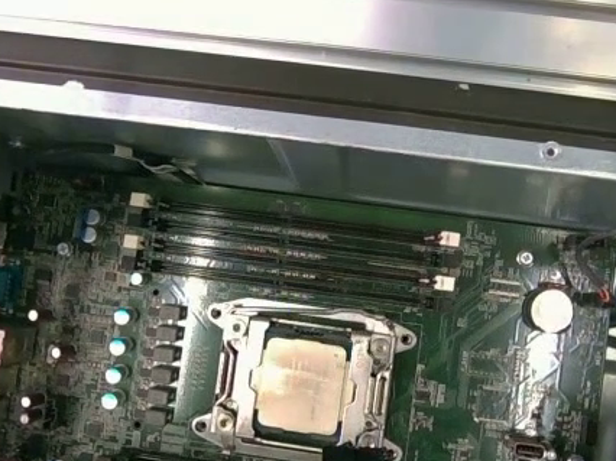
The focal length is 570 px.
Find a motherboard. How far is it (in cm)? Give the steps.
Position in the image: (224, 333)
Opposite edges: (6, 382), (602, 382)
Size in pixels = 602 - 6 = 596 px
True size: about 29.7 cm
Depth = focal length * true size / size in pixels = 570 * 29.7 / 596 = 28.4 cm
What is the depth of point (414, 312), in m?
0.284
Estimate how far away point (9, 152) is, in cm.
24.4
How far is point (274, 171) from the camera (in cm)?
24.7
